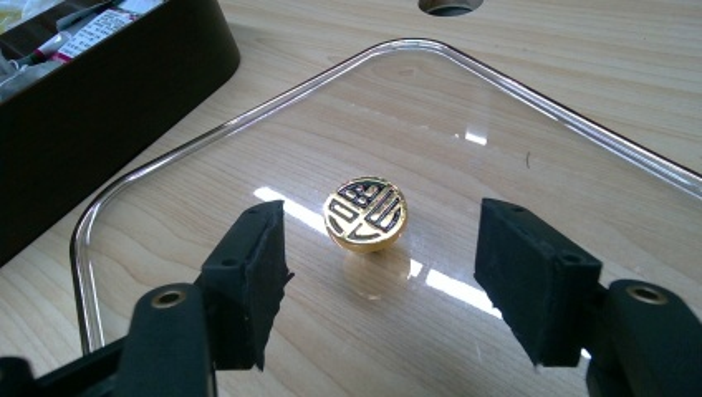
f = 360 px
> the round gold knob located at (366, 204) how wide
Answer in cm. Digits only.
3.1
